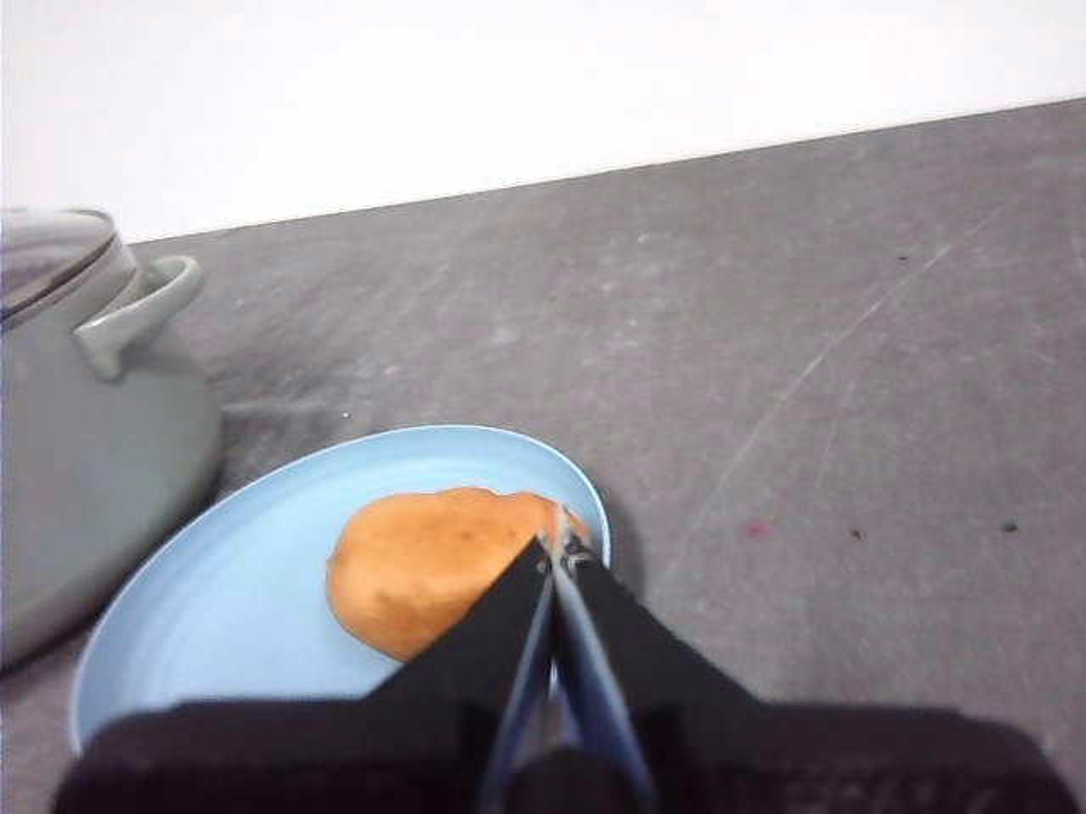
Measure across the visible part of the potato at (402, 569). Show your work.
Actual span ≈ 6.9 cm
Edges: (340, 624), (493, 490)
Span in the image = sqrt((493 - 340)^2 + (624 - 490)^2) = 203 px
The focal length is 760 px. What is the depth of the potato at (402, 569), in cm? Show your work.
Distance = focal length * actual span / span in the image = 760 * 6.9 / 203 = 25.8 cm
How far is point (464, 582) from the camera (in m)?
0.243
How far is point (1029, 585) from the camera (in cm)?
25.7
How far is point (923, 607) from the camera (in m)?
0.258
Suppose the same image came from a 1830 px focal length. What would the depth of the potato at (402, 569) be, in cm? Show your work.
Distance = focal length * actual span / span in the image = 1830 * 6.9 / 203 = 62.2 cm
